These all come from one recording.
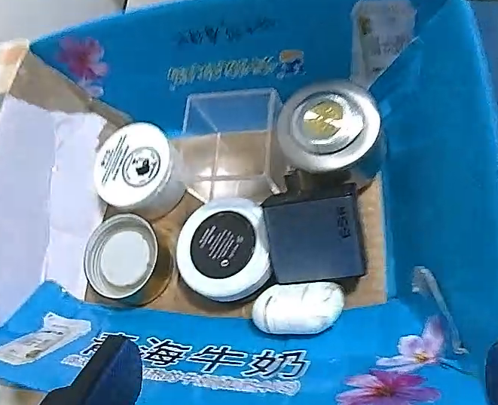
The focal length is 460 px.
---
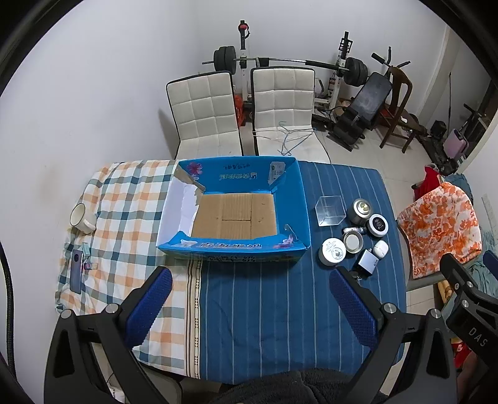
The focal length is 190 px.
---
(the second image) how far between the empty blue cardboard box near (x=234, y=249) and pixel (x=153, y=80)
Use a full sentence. The distance of the empty blue cardboard box near (x=234, y=249) from pixel (x=153, y=80) is about 48 inches.
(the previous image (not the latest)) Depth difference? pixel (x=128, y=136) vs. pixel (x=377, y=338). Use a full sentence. With pixel (x=377, y=338) set to zero depth, pixel (x=128, y=136) sits at 4 inches.
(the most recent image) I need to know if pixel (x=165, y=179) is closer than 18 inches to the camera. nope
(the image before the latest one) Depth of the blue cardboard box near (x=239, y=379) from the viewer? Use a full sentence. The blue cardboard box near (x=239, y=379) has a depth from the camera of 9 inches.
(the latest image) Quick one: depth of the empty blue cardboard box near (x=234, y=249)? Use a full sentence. The empty blue cardboard box near (x=234, y=249) appears at a camera distance of 15 inches.
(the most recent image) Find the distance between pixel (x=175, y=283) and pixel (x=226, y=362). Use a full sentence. As the crow flies, pixel (x=175, y=283) to pixel (x=226, y=362) is 10 inches.
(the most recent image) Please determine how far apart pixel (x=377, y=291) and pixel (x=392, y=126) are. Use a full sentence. The actual distance between pixel (x=377, y=291) and pixel (x=392, y=126) is close to 75 inches.
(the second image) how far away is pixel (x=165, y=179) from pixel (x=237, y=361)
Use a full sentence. As the crow flies, pixel (x=237, y=361) to pixel (x=165, y=179) is 24 inches.
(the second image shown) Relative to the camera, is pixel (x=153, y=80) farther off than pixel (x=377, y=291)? yep
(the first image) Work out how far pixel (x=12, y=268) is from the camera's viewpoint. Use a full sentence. The estimated depth of pixel (x=12, y=268) from the camera is 13 inches.
